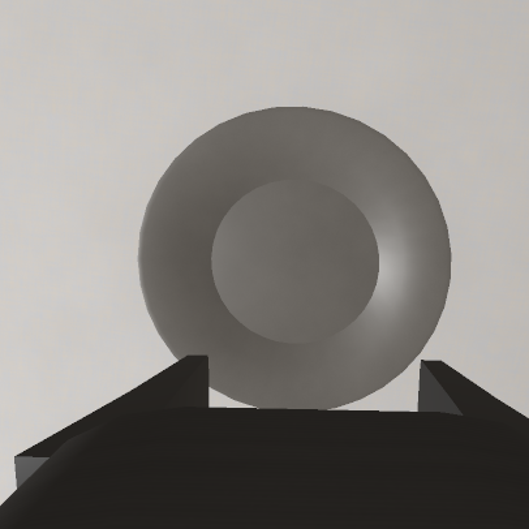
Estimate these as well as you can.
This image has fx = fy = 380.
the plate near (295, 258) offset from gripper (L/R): 13mm to the left
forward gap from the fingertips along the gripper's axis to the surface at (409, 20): 126mm
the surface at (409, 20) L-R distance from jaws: 54mm to the right
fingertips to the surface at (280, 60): 21mm to the left / 132mm up / 128mm forward
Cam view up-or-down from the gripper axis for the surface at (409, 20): Up
